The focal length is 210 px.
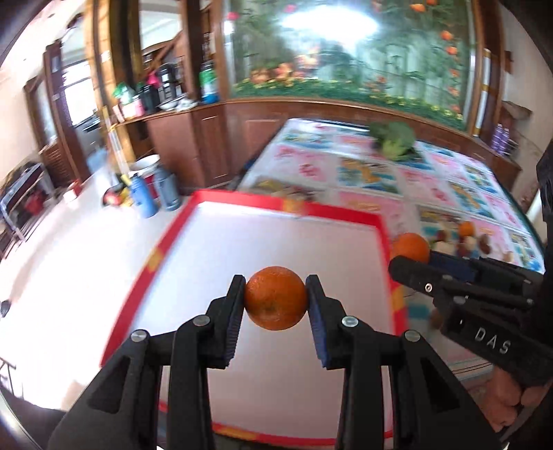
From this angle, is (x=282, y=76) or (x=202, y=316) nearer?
(x=202, y=316)

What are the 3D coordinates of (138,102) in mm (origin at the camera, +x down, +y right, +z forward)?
(-941, -1019, 1146)

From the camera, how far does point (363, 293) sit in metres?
0.207

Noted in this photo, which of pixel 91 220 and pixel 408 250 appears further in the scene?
pixel 91 220

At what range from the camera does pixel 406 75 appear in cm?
92.0

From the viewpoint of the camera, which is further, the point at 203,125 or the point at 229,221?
the point at 203,125

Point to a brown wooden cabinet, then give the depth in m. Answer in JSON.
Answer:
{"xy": [214, 138], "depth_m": 1.392}

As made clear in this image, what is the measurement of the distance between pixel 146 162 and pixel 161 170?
1.004ft

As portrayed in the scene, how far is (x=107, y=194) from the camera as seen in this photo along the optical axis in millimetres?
1662

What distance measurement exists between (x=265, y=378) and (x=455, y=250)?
323 mm

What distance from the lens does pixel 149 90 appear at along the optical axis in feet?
3.625

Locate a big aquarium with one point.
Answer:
(349, 48)

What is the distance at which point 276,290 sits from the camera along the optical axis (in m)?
0.102

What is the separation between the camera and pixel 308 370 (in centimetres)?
15.1

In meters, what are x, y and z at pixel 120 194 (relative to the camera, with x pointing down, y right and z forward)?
(-0.340, -1.537, 1.697)

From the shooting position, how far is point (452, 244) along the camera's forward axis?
0.832ft

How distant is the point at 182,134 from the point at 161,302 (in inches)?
55.99

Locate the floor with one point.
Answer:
[62,249]

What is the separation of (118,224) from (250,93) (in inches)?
58.89

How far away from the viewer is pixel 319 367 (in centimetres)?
15.3
